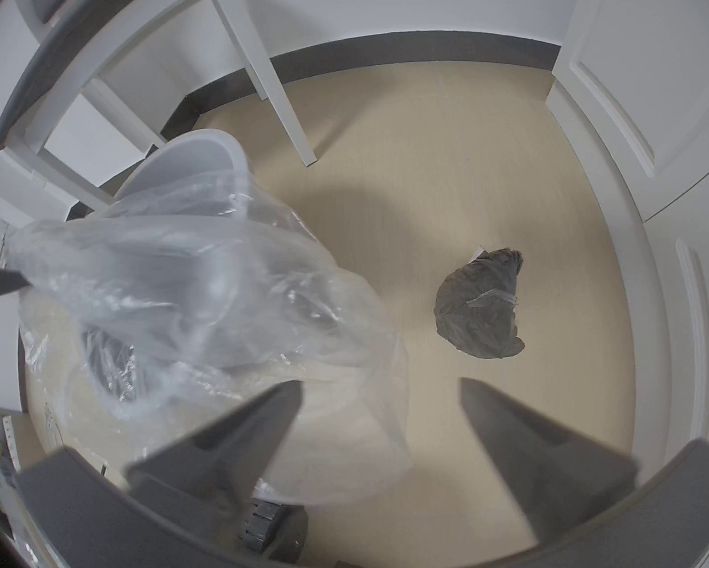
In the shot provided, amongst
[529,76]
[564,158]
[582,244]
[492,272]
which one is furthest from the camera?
[529,76]

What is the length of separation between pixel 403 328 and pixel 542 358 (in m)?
0.213

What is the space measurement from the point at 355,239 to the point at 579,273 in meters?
0.380

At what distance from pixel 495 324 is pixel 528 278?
214 millimetres

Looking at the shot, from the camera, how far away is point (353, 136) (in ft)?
1.394

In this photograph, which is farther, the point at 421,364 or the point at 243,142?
the point at 243,142

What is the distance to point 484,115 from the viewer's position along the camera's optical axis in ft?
1.233

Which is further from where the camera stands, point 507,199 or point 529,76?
point 529,76

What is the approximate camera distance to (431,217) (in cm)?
34.7

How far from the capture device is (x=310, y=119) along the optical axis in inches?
18.44

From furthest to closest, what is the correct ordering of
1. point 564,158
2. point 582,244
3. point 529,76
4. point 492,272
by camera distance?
point 529,76 > point 564,158 > point 582,244 > point 492,272

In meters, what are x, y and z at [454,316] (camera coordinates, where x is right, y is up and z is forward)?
(0.082, -0.028, 0.178)

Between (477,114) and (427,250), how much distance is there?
1.168 ft

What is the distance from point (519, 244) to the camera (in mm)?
306

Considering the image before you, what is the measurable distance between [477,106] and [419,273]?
1.400 ft

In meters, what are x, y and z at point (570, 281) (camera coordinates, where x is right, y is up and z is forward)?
(0.342, -0.002, 0.272)

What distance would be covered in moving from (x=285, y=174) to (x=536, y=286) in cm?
50.0

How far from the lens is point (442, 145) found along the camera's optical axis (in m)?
0.376

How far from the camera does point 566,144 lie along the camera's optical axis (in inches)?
12.53

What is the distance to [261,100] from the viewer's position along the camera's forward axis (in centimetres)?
54.5

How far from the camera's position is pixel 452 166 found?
0.361m

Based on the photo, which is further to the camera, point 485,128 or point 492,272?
point 485,128

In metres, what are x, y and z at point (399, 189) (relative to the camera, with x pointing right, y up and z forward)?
(0.076, 0.162, 0.371)
